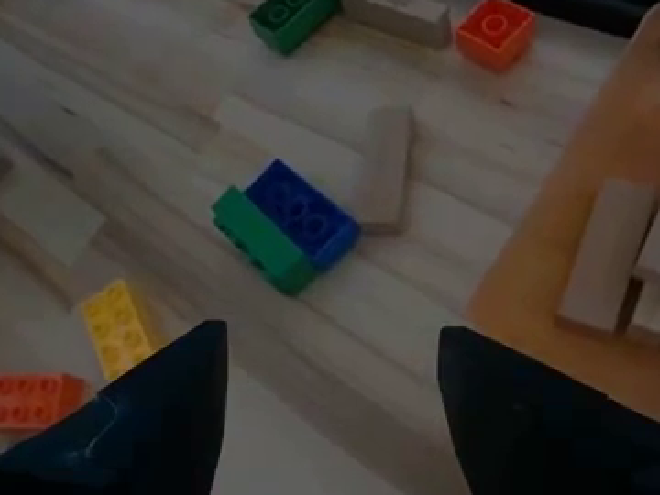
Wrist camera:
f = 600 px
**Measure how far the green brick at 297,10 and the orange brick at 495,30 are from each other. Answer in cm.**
approx. 13.0 centimetres

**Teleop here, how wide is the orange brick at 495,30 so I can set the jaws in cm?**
approx. 3.7 centimetres

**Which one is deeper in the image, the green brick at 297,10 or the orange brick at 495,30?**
the green brick

